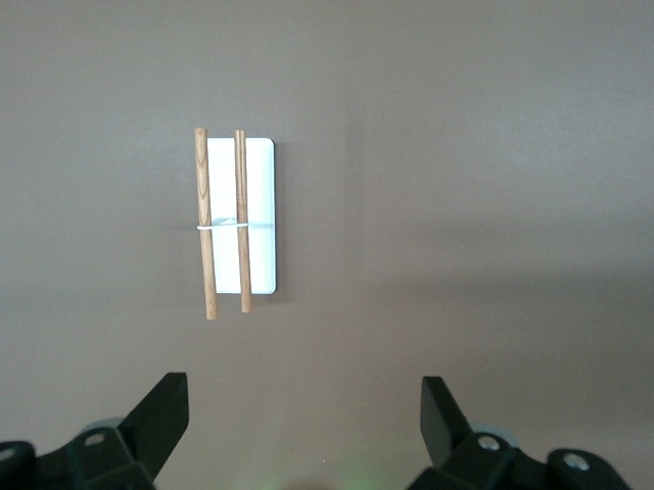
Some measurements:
Compared with the spot at x=361, y=451, is the rack at x=242, y=194 closer to the camera?
Answer: Yes.
Compared with the spot at x=427, y=406, is the spot at x=632, y=140 closer to the camera?
Answer: No.
Compared with the spot at x=503, y=16, is the spot at x=375, y=466 closer to the camera?
Answer: No.
Please compute the straight-line distance between the spot at x=427, y=406 and the rack at x=242, y=194. Answer in a sentence.
Answer: That's roughly 41.6 cm.
